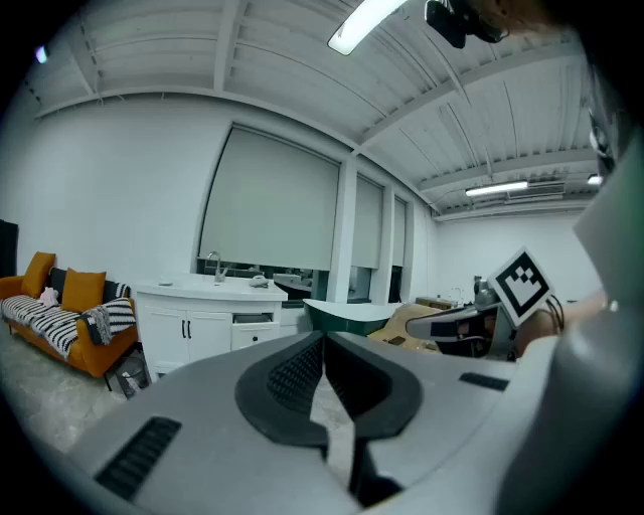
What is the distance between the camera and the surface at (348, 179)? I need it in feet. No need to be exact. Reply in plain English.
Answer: The surface at (348, 179) sits 7 feet from the camera.
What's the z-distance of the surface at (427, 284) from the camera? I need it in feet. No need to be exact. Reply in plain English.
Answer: The surface at (427, 284) is at a depth of 11 feet.
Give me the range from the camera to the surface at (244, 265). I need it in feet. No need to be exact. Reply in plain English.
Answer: The distance between the lens and the surface at (244, 265) is 5 feet.
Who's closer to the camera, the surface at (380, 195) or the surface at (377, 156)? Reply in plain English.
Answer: In the depth comparison of the surface at (380, 195) and the surface at (377, 156), the closer one is the surface at (377, 156).
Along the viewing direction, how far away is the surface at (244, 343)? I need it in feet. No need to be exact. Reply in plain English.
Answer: The range from the camera to the surface at (244, 343) is 3 feet.
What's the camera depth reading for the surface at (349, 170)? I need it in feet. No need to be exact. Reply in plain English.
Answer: The surface at (349, 170) is at a depth of 7 feet.
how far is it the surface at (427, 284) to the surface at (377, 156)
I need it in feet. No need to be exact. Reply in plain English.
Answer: Taking depth into account, the surface at (427, 284) and the surface at (377, 156) are 10 feet apart.
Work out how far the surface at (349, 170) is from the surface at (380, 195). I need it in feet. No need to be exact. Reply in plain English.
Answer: The direct distance between the surface at (349, 170) and the surface at (380, 195) works out to 3 feet.
